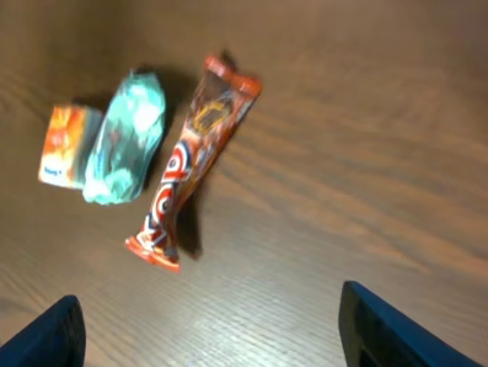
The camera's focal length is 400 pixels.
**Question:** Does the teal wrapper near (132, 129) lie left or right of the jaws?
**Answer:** left

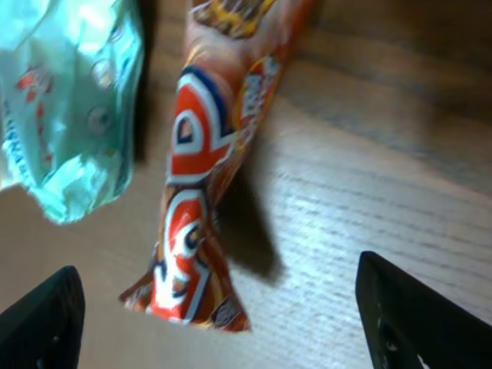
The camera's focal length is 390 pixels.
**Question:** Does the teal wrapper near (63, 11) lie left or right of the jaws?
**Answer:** left

